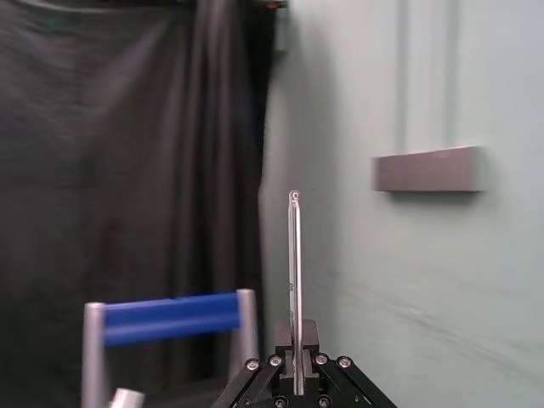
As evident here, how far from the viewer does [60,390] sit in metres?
1.24

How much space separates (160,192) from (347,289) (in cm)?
73.6

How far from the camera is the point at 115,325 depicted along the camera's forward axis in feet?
1.95

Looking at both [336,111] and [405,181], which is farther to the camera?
[336,111]

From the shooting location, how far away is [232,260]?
1.00m

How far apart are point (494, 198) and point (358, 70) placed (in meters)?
0.53

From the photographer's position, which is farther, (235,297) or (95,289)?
(95,289)

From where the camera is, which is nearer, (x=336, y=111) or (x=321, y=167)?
(x=336, y=111)

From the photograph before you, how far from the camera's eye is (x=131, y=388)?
3.891 feet

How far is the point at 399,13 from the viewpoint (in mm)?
814

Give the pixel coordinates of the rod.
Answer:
(295,272)

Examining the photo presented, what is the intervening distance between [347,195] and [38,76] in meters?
1.15

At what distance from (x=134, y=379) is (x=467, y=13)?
143.4 centimetres

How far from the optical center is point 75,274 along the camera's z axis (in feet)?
4.00

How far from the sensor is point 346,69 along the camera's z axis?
3.309 feet

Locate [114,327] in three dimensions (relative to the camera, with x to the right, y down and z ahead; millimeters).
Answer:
(-288, 212, 594)

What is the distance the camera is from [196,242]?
1157 mm

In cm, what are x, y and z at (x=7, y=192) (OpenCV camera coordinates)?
(-95.1, -6.0, 117.6)
